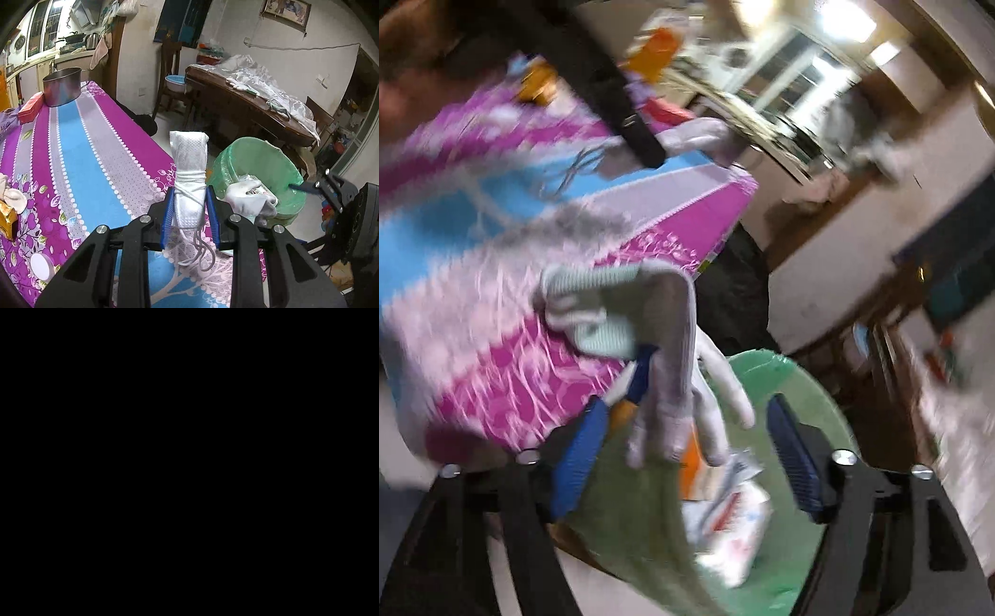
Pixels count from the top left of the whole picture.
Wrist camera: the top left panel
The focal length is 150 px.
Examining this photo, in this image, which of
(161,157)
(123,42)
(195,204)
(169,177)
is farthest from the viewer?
(123,42)

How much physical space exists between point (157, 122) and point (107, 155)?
4.891 ft

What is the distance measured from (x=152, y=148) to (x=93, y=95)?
307mm

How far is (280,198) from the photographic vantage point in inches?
14.02

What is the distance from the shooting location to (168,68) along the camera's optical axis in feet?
4.50

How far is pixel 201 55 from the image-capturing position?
5.190 feet

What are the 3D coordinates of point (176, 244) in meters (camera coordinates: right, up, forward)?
(-0.017, -0.106, 0.151)

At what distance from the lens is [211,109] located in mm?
882

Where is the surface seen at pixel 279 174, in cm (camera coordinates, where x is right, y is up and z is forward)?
(27.5, -5.5, 38.6)

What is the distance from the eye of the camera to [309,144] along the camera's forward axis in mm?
658

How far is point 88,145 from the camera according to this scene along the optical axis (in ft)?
0.71

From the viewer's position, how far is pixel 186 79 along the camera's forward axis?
772 millimetres

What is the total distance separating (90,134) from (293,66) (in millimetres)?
1907

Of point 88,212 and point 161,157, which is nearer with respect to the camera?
point 88,212

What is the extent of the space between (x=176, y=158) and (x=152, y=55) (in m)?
1.54

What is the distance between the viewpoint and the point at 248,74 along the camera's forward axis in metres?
0.99

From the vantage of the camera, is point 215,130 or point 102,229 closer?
point 102,229
